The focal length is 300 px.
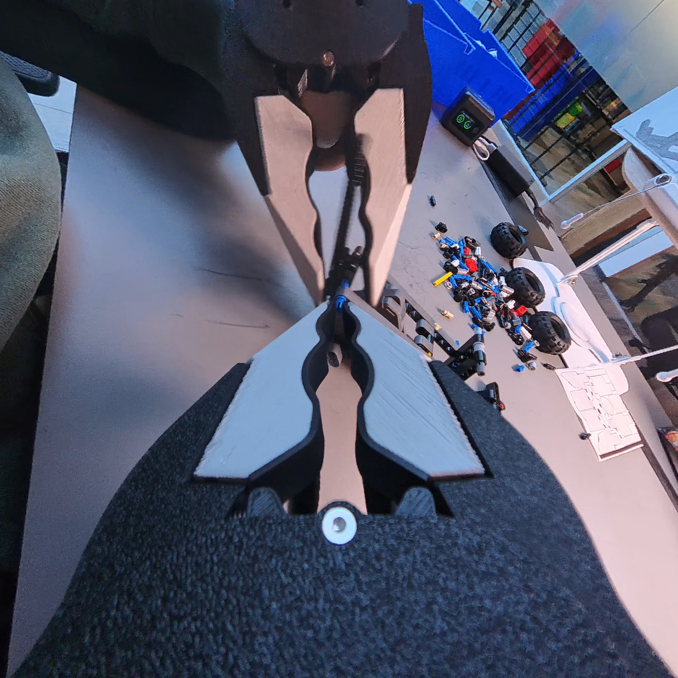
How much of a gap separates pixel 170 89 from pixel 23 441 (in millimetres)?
244

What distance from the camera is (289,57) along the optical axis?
0.414 feet

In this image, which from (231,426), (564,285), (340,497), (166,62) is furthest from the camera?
(564,285)

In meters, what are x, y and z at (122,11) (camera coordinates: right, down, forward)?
(-0.137, -0.208, 0.186)

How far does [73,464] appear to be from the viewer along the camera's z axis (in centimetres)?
12.6

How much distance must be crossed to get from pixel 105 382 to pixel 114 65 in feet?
0.714

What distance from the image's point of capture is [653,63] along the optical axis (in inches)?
110.03

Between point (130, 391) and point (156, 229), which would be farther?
point (156, 229)

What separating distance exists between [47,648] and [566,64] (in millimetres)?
5627

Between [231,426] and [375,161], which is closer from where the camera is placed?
[231,426]

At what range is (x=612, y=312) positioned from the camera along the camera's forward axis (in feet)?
9.406

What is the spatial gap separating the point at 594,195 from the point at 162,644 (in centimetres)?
605.0

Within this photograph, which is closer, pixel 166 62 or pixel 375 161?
pixel 375 161

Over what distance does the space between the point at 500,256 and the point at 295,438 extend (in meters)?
0.455

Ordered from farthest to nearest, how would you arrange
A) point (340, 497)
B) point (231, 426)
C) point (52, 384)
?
point (340, 497)
point (52, 384)
point (231, 426)

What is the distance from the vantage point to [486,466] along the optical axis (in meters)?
0.066

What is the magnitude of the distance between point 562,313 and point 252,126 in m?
0.469

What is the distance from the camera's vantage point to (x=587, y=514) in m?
0.276

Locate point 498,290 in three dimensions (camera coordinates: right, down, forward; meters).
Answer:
(0.201, -0.062, 0.368)

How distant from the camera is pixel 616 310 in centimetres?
294.2

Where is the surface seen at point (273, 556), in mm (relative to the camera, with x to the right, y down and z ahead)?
(-10, 35, 49)

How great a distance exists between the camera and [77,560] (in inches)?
4.57

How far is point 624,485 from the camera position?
12.91 inches
